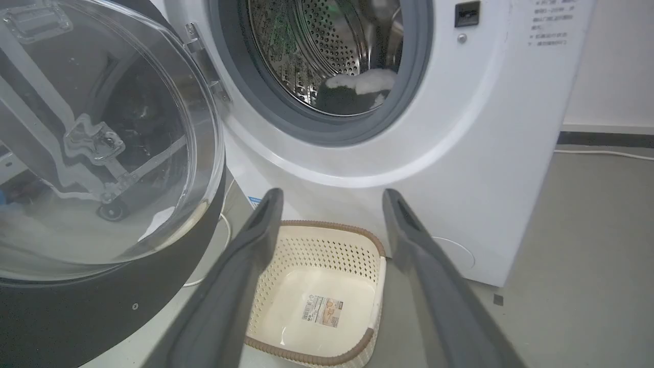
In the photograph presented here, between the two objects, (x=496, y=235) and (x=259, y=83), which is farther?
(x=259, y=83)

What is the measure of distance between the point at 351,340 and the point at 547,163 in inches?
17.10

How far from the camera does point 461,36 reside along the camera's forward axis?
25.5 centimetres

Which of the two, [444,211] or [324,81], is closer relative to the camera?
[444,211]

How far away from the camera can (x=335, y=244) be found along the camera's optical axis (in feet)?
1.793

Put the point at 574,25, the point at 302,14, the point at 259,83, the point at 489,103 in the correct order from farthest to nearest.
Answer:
1. the point at 302,14
2. the point at 259,83
3. the point at 489,103
4. the point at 574,25

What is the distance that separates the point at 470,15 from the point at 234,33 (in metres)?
0.357

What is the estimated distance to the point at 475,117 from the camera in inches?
11.16

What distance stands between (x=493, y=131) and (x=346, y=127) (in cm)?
21.6

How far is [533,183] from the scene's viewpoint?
29.9 cm

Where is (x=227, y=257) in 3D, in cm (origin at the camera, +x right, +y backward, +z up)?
(-3.0, -7.6, -2.3)

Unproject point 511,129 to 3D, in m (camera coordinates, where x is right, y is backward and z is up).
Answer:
(0.208, -0.273, 0.059)

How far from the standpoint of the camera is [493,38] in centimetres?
24.1

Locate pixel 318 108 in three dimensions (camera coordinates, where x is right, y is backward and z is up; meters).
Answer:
(-0.014, -0.533, 0.158)

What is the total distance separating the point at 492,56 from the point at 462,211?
221 mm

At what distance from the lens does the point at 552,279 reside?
46.8 cm

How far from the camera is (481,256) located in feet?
1.398

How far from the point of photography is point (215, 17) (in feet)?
1.256

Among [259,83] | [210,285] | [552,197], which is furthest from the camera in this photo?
[552,197]

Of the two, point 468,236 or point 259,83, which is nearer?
point 468,236

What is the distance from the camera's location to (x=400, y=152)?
1.256 feet

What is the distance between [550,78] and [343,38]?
0.548 metres
